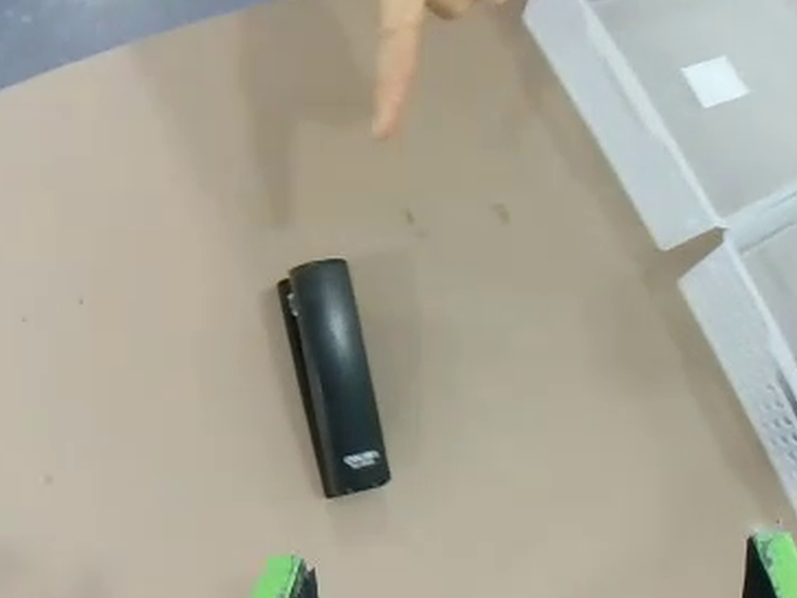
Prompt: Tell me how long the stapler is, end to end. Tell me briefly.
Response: My estimate is 11.2 cm.

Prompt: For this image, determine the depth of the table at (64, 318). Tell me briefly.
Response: Its depth is about 37.0 cm.

